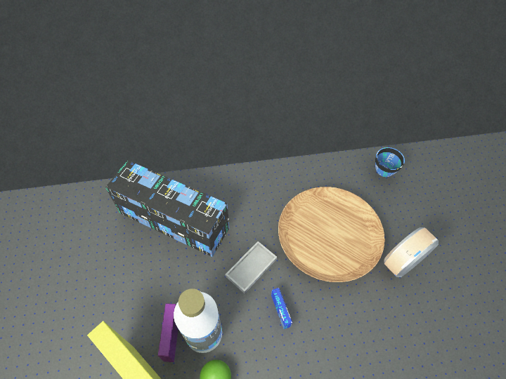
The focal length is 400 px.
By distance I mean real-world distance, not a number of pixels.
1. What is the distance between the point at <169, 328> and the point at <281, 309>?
roughly 16 centimetres
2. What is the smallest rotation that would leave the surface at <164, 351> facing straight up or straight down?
roughly 1 degree
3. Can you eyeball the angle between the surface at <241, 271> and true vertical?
roughly 90 degrees
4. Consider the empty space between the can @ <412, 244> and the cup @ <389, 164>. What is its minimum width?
roughly 13 centimetres
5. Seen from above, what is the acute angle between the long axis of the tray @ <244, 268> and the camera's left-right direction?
roughly 48 degrees
